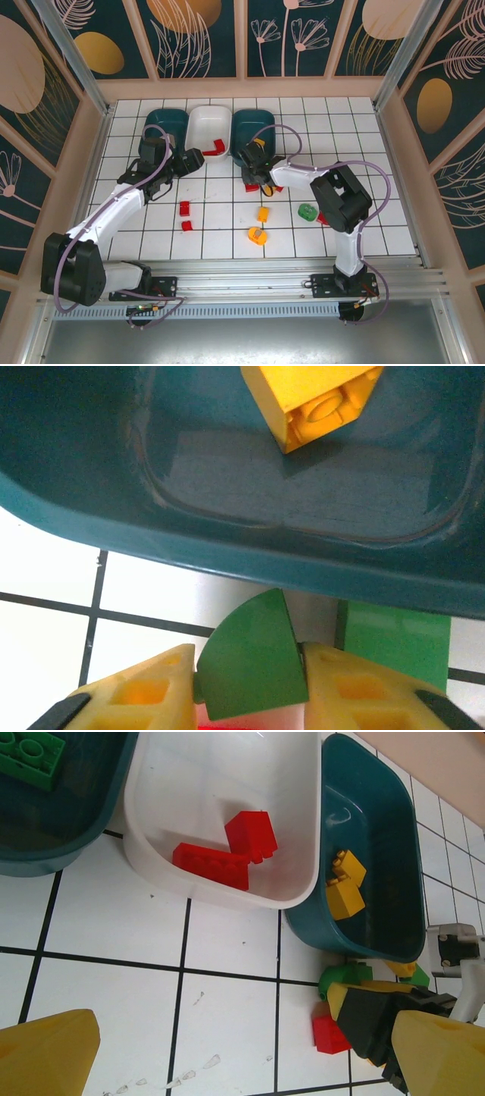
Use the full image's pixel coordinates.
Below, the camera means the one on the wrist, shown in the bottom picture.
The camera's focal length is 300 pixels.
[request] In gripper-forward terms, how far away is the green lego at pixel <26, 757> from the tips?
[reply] 152 millimeters.
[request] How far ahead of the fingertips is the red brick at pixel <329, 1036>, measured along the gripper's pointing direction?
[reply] 135 millimeters.
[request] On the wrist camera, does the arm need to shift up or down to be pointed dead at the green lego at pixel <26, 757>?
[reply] Up.
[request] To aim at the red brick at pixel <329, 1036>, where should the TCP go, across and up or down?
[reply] Right by 83 millimeters; down by 157 millimeters.
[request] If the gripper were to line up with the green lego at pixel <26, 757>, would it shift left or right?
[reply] Left.
